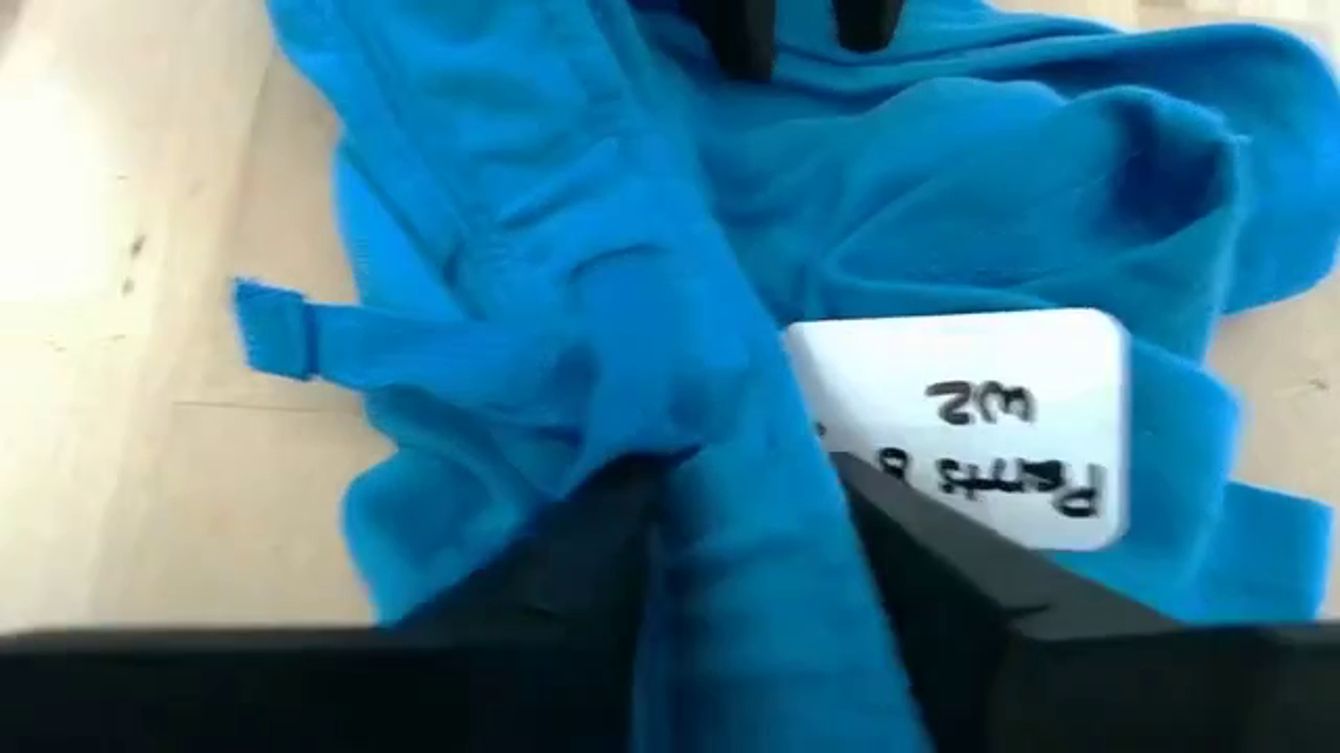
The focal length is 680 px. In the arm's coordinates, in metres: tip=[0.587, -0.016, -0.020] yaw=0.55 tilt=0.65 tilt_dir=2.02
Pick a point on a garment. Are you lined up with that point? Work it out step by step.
Garment: pixel (700, 448)
Going straight down, the gripper lands at: (733, 493)
Gap right in the image: about -0.008 m
Gap up in the image: about 0.004 m
Image right, in the arm's axes = (cos(yaw), sin(yaw)) = (cos(0.55), sin(0.55)) = (0.853, 0.523)
Image up, in the arm's axes = (-sin(yaw), cos(yaw)) = (-0.523, 0.853)
Move = gap right * image right + gap up * image up = -0.008 * (0.853, 0.523) + 0.004 * (-0.523, 0.853) = (-0.009, -0.001) m
Goal = tip + move = (0.587, -0.016) + (-0.009, -0.001) = (0.578, -0.017) m
Length of the move = sqrt((-0.009)^2 + (-0.001)^2) = 0.009 m
Lined up (within 0.02 m)? 0.009 < 0.02, so yes
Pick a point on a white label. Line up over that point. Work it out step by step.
White label: pixel (983, 429)
Going straight down, the gripper lands at: (733, 493)
Gap right in the image: about 0.032 m
Gap up in the image: about 0.008 m
Image right, in the arm's axes = (cos(yaw), sin(yaw)) = (cos(0.55), sin(0.55)) = (0.853, 0.523)
Image up, in the arm's axes = (-sin(yaw), cos(yaw)) = (-0.523, 0.853)
Move = gap right * image right + gap up * image up = 0.032 * (0.853, 0.523) + 0.008 * (-0.523, 0.853) = (0.023, 0.024) m
Goal = tip + move = (0.587, -0.016) + (0.023, 0.024) = (0.610, 0.008) m
Length of the move = sqrt(0.023^2 + 0.024^2) = 0.033 m
Already lined up (within 0.02 m)? 0.033 >= 0.02, so no
